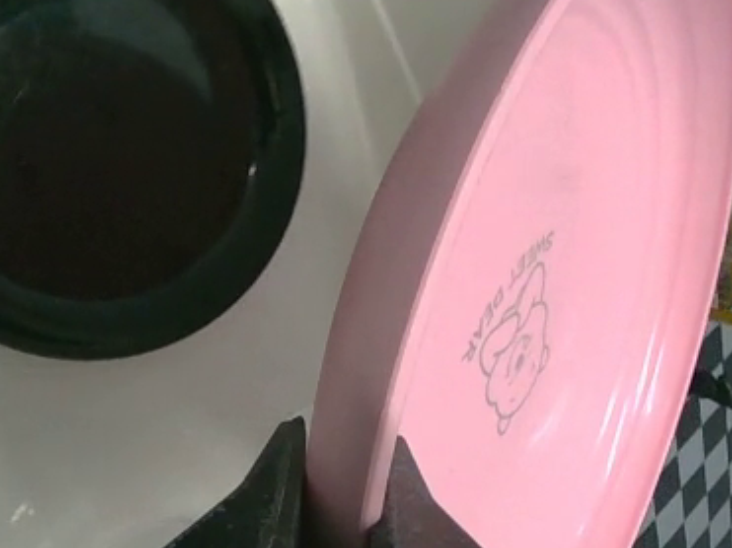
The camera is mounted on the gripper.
Q1. camera to the pink plate located at (565, 231) distance pls
Report lengths in centimeters.
A1. about 19.6 centimetres

Q2. camera to the spot at pixel (498, 342) distance pls
Report lengths in centimeters.
A2. about 17.8 centimetres

Q3. camera to the black round dish located at (62, 113) distance pls
Report lengths in centimeters.
A3. about 24.2 centimetres

